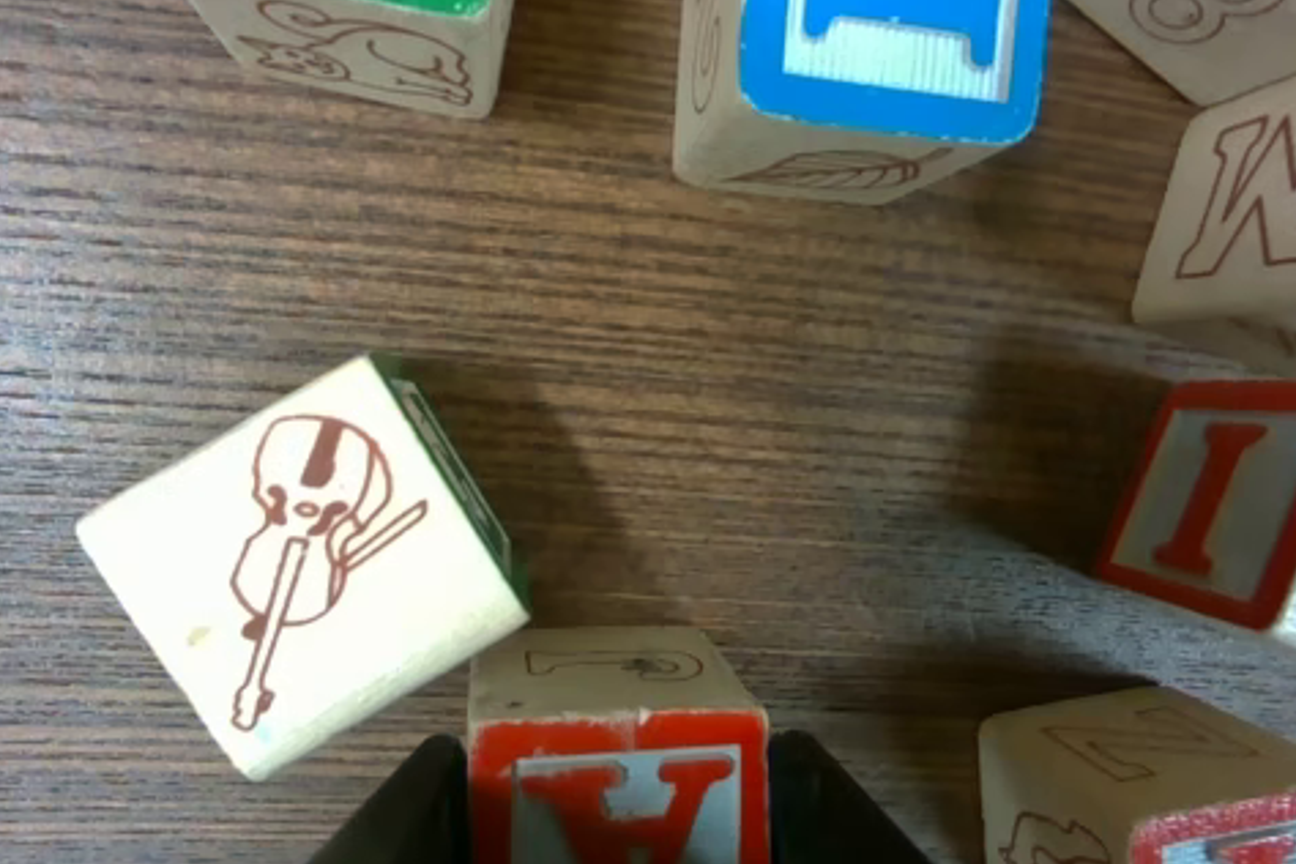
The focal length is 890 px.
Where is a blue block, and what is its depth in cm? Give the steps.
Pixel: (884, 53)
Endpoints: (742, 58), (1043, 58)
Apparent size = 1043 - 742 = 301 px
True size ≈ 2.9 cm
Distance = focal length · true size / apparent size = 890 · 2.9 / 301 = 8.6 cm
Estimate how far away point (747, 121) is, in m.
0.085
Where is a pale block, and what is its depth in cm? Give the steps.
Pixel: (313, 529)
Endpoints: (230, 432), (388, 701)
Apparent size = √((388 - 230)² + (701 - 432)²) = 312 px
True size ≈ 2.9 cm
Distance = focal length · true size / apparent size = 890 · 2.9 / 312 = 8.3 cm
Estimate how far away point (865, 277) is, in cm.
11.6
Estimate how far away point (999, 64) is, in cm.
8.4
